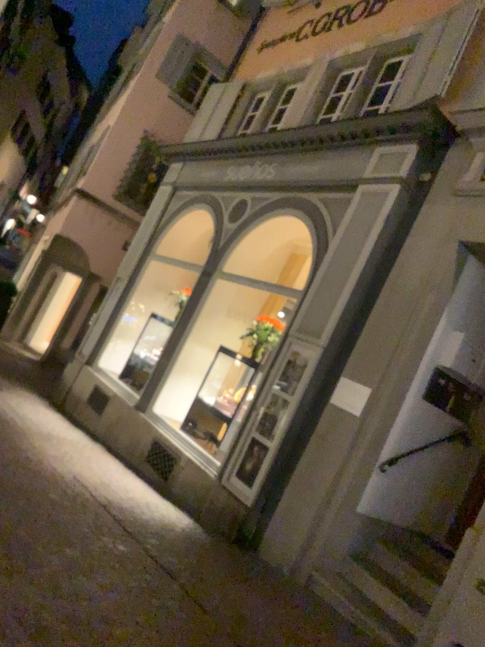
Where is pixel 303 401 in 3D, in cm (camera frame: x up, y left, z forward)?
(-78, -56, 496)

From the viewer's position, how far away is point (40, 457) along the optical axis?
16.2ft

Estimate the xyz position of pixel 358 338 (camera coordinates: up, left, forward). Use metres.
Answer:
(-0.20, -1.07, 4.99)

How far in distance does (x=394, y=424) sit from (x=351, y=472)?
0.56 m

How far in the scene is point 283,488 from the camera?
4.92 metres

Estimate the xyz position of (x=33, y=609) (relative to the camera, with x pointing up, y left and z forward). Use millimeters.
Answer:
(-1311, 938, 2439)

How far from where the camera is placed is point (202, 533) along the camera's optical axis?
4.95 metres

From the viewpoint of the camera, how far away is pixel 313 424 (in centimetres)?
494

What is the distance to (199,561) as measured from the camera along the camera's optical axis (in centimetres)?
406

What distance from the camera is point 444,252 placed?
4.57 meters

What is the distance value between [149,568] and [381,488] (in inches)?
85.7

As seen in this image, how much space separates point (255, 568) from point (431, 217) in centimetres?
336

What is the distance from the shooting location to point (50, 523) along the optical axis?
356 cm

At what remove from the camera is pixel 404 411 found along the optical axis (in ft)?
15.4

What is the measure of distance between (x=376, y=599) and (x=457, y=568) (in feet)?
2.88

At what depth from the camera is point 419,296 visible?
4.63 m
